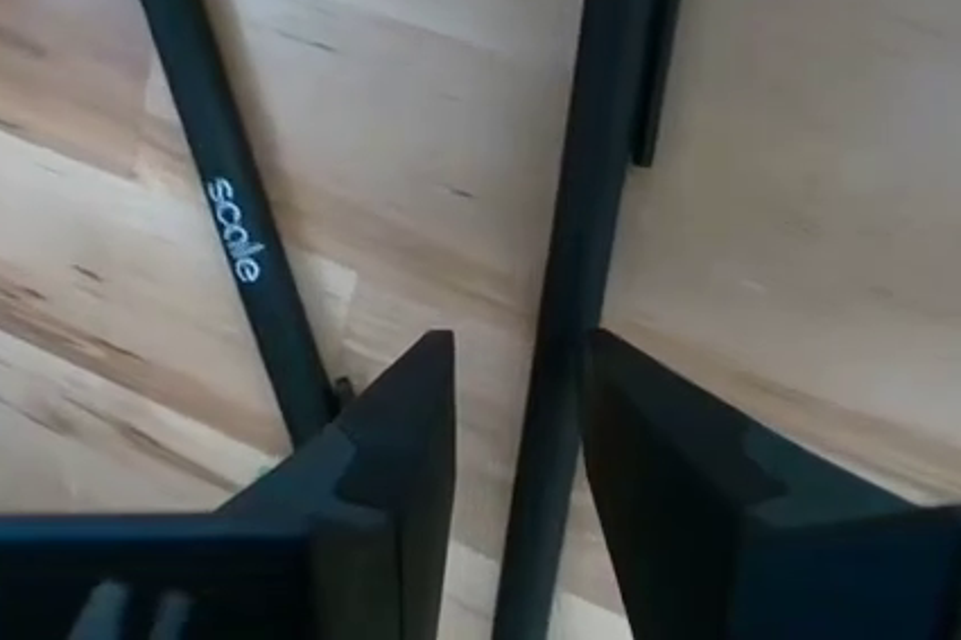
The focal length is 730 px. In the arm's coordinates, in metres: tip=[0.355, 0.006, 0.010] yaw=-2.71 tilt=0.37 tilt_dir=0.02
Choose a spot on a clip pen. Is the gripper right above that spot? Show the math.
Clip pen: pixel (593, 166)
Where the gripper would land: (543, 331)
Gap right in the picture ~ 0.006 m
Gap up in the picture ~ 0.028 m
Picture right, in the arm's axes = (cos(yaw), sin(yaw)) = (cos(-2.71), sin(-2.71)) = (-0.908, -0.418)
Picture up, in the arm's axes = (-sin(yaw), cos(yaw)) = (0.418, -0.908)
Move = gap right * picture right + gap up * picture up = 0.006 * (-0.908, -0.418) + 0.028 * (0.418, -0.908) = (0.006, -0.028) m
Target = tip + move = (0.355, 0.006) + (0.006, -0.028) = (0.361, -0.022) m
Length of the move = sqrt(0.006**2 + (-0.028)**2) = 0.029 m
Lined up (within 0.02 m)? 0.029 >= 0.02, so no
